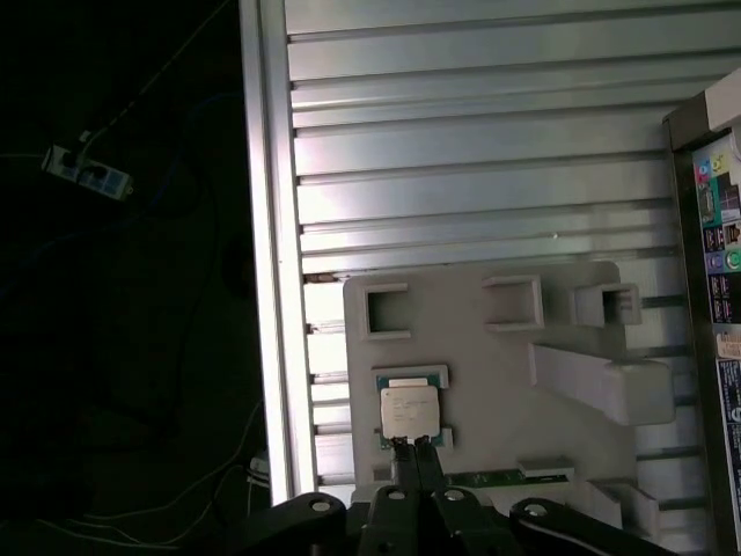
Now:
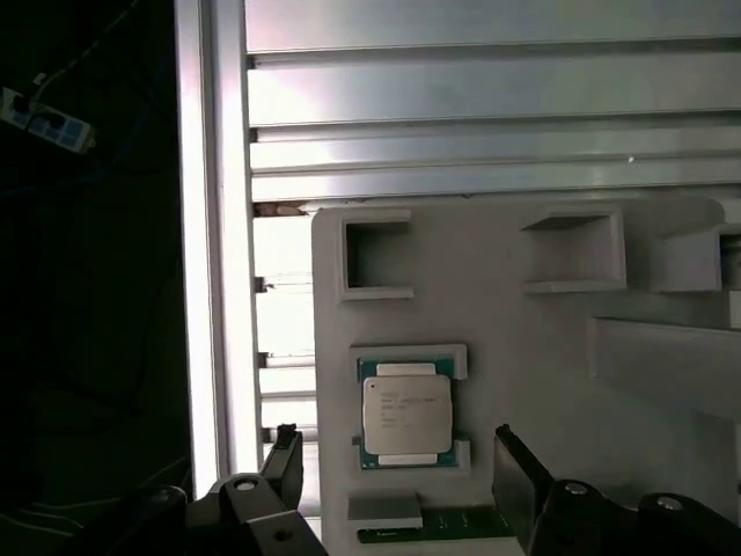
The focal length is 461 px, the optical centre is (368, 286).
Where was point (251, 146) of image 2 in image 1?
[301, 237]
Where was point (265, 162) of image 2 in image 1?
[310, 247]
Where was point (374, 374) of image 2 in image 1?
[387, 386]
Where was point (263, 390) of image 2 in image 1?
[314, 399]
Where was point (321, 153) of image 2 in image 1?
[348, 240]
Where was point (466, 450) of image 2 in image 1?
[449, 434]
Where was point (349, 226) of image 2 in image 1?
[369, 294]
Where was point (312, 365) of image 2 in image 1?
[346, 381]
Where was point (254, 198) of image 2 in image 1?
[304, 271]
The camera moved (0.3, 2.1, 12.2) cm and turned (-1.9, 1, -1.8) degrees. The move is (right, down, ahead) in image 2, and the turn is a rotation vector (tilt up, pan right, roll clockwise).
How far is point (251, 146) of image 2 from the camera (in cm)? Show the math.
Match in image 1: (301, 237)
Lens distortion: small
With the camera's turn undone = (301, 237) rotated by (1.9, -1, 1.8) degrees = (294, 219)
Parallax in y = 219 - 146 = 73 px
Pixels from centre = 219 - 286 = -67 px
Depth = (focal length * move down - pixels from centre * move ahead) / parallax = (461 * 2.1 - (-67) * 12.2) / 73 = (968.1 - (-817.4)) / 73 = 1785.5 / 73 = 24.5 cm
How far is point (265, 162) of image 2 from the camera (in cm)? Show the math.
Match in image 1: (310, 247)
Lens distortion: small
With the camera's turn undone = (310, 247) rotated by (1.9, -1, 1.8) degrees = (303, 230)
Parallax in y = 230 - 162 = 68 px
Pixels from centre = 230 - 286 = -56 px
Depth = (focal length * move down - pixels from centre * move ahead) / parallax = (461 * 2.1 - (-56) * 12.2) / 68 = (968.1 - (-683.2)) / 68 = 1651.3 / 68 = 24.3 cm
